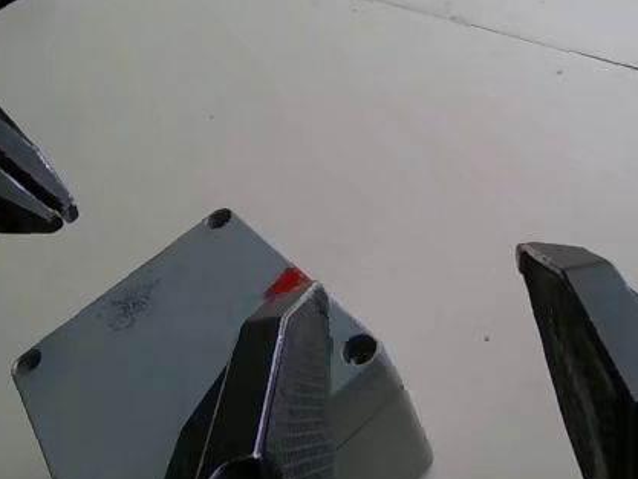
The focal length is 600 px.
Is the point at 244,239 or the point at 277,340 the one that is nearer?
the point at 277,340

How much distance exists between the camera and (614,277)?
74 millimetres

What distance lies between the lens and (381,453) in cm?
14.2

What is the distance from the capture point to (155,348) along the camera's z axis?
143 mm

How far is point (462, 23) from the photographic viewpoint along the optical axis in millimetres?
316

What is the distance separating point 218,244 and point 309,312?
0.066 m

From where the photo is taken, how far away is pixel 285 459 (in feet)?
0.226

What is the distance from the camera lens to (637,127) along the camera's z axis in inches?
9.20

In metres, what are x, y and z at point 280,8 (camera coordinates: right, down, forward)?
(-0.023, -0.142, 0.379)

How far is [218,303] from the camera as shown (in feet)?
0.485

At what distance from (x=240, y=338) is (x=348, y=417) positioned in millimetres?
53

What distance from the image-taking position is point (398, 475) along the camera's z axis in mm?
152

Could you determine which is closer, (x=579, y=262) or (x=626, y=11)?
(x=579, y=262)

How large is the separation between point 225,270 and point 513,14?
9.29 inches

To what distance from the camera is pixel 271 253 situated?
0.155 metres

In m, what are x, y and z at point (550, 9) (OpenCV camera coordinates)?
(0.120, -0.119, 0.306)

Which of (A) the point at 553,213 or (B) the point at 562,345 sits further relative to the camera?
(A) the point at 553,213

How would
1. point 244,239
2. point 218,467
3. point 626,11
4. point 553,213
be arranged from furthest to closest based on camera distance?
point 626,11 > point 553,213 > point 244,239 > point 218,467

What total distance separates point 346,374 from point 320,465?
3.8 cm

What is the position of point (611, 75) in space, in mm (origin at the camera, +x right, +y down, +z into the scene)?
(129, -73, 258)

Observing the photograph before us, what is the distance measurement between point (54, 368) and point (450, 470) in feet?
0.343

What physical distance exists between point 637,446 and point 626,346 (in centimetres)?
1.1

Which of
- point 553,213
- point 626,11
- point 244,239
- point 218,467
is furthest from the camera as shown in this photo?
point 626,11
